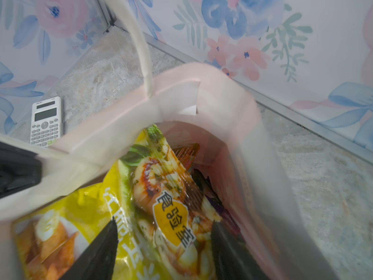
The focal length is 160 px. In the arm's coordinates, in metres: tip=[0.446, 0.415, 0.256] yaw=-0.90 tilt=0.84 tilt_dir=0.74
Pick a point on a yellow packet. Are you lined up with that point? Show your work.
Yellow packet: pixel (88, 201)
Going straight down, the gripper lands at: (162, 230)
Offset right in the image ~ -0.057 m
Offset up in the image ~ 0.016 m
Image right, in the arm's axes = (cos(yaw), sin(yaw)) = (cos(-0.90), sin(-0.90)) = (0.622, -0.783)
Image up, in the arm's axes = (-sin(yaw), cos(yaw)) = (0.783, 0.622)
Move = offset right * image right + offset up * image up = -0.057 * (0.622, -0.783) + 0.016 * (0.783, 0.622) = (-0.023, 0.055) m
Target = tip + move = (0.446, 0.415) + (-0.023, 0.055) = (0.423, 0.470) m
Length of the move = sqrt((-0.023)**2 + 0.055**2) = 0.060 m
Lined up (within 0.02 m)? 0.060 >= 0.02, so no
